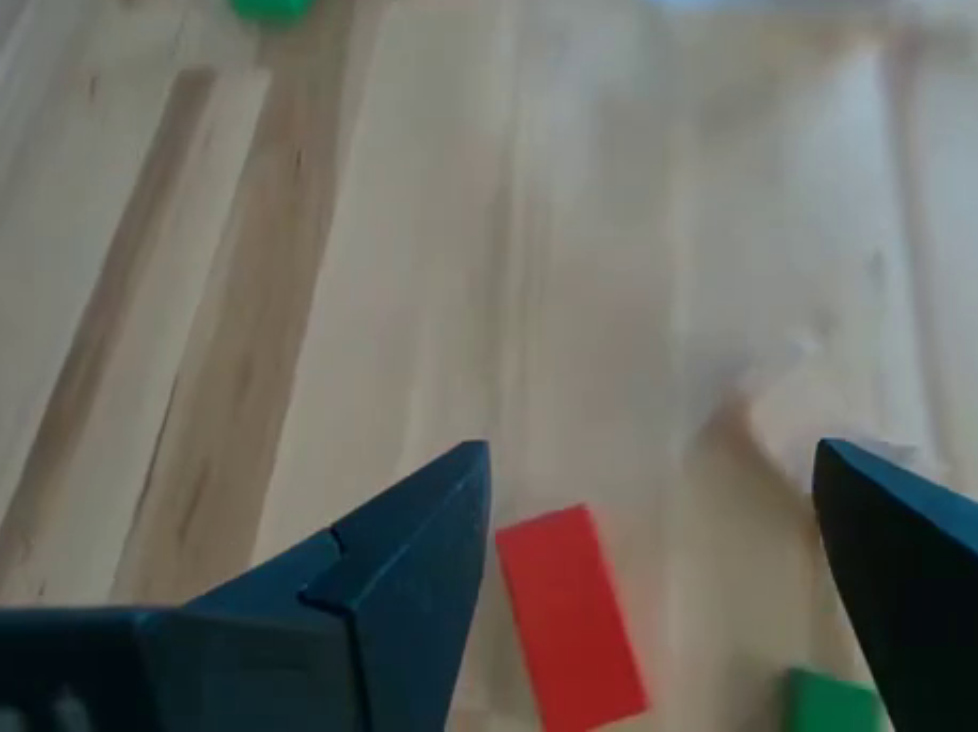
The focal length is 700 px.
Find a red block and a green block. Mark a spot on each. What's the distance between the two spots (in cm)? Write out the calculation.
Red block: at (569, 617), depth ≈ 20.2 cm
Green block: at (829, 698), depth ≈ 19.3 cm
Offset across the image ≈ 7.6 cm
Depth offset = 20.2 − 19.3 = 0.9 cm
Straight-line distance = √(offset across the image² + depth offset²) = √(7.6² + 0.9²) = 7.7 cm
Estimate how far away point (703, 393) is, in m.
0.244
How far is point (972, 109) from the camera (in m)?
0.290
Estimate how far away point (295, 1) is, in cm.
31.8
